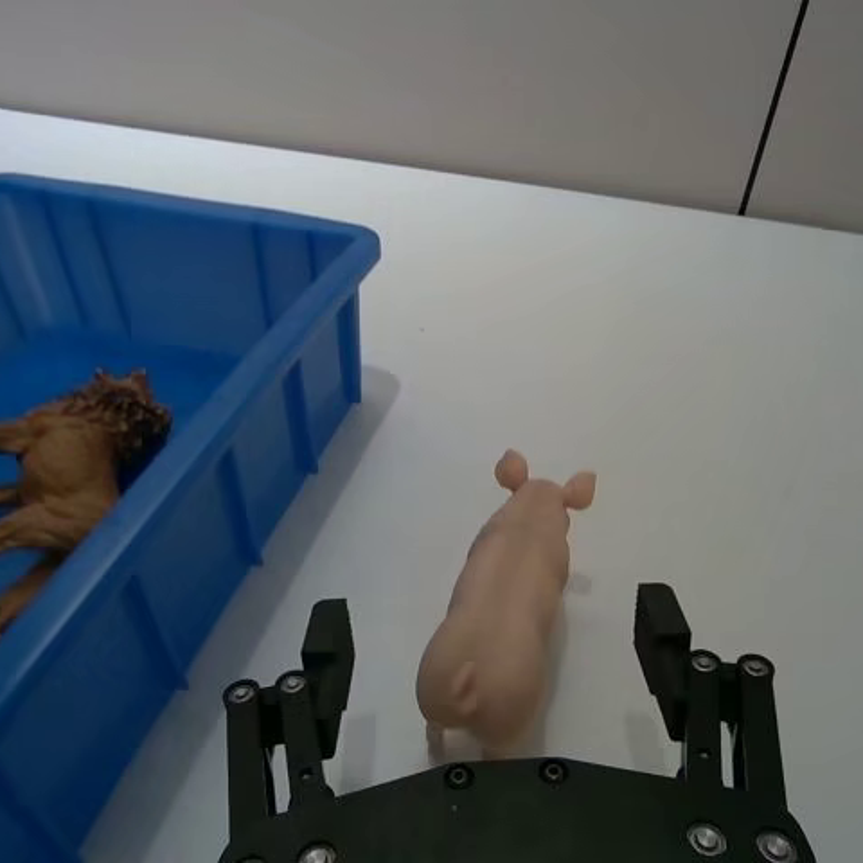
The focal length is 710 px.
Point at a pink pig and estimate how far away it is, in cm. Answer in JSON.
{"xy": [482, 675], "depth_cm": 15.8}
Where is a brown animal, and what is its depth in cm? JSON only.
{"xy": [74, 441], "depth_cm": 22.9}
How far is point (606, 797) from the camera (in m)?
0.107
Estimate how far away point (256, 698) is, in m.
0.146
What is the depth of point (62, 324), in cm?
33.2
